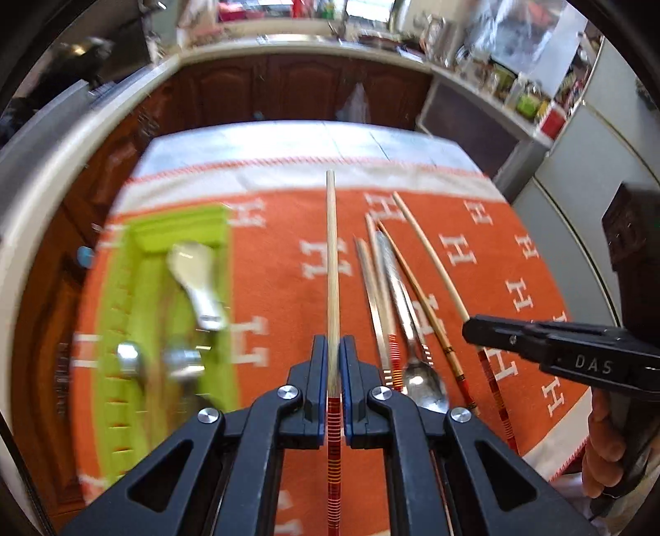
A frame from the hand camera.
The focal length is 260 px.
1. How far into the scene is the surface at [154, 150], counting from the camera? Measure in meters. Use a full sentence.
In this image, the depth of the surface at [154, 150] is roughly 0.346 meters.
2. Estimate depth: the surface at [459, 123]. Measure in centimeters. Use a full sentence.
The z-distance from the camera to the surface at [459, 123] is 81.6 centimeters.
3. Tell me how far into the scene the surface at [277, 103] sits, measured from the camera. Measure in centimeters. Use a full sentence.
The camera is separated from the surface at [277, 103] by 90.8 centimeters.
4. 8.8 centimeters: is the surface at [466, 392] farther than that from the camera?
yes
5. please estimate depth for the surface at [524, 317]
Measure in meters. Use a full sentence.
The z-distance from the camera to the surface at [524, 317] is 0.257 meters.
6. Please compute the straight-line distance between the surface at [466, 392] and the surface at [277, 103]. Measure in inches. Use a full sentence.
The real-world distance between the surface at [466, 392] and the surface at [277, 103] is approximately 45.0 inches.
